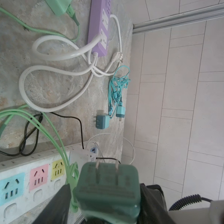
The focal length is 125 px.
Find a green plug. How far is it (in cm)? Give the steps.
Position in the image: (108, 186)
Edge pixels: (73, 190), (140, 194)
Apparent size = sqrt((140 - 73)^2 + (194 - 190)^2) = 67 px
True size ≈ 4.2 cm
Distance = focal length * true size / apparent size = 125 * 4.2 / 67 = 7.8 cm
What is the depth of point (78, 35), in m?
0.299
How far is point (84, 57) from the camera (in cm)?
31.1
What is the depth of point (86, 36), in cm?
32.6
